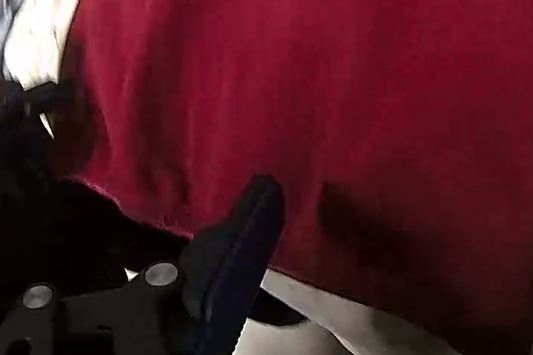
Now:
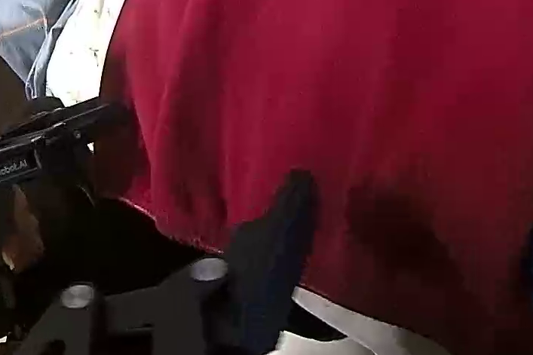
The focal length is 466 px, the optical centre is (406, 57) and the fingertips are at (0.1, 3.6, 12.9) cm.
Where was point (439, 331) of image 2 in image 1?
[423, 318]
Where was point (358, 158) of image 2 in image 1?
[329, 144]
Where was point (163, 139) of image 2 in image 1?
[125, 121]
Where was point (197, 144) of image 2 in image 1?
[159, 126]
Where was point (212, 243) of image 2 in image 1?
[175, 225]
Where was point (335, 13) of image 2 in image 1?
out of view
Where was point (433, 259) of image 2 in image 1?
[410, 251]
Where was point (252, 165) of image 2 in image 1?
[217, 149]
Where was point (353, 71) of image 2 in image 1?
[324, 54]
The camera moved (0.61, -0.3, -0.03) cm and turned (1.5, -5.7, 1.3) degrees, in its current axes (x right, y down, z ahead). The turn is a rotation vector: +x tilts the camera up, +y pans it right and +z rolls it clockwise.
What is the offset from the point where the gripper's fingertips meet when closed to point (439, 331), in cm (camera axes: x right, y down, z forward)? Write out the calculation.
Match in image 1: (423, 318)
Lens distortion: too large to triangulate
Estimated depth ≈ 11.3 cm
Right of the camera ≈ 0.9 cm
Down from the camera ≈ 7.6 cm
From the fingertips = (right, down, depth) - fingertips = (0.9, 7.6, 11.3) - (0.1, 3.6, 12.9) = (0.8, 4.0, -1.6) cm
Between the fingers? no
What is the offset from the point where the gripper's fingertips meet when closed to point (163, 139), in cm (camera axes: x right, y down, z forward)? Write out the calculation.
Match in image 1: (125, 121)
Lens distortion: too large to triangulate
Estimated depth ≈ 18.3 cm
Right of the camera ≈ -10.7 cm
Down from the camera ≈ 3.6 cm
From the fingertips = (right, down, depth) - fingertips = (-10.7, 3.6, 18.3) - (0.1, 3.6, 12.9) = (-10.8, 0.0, 5.4) cm
Between the fingers? no
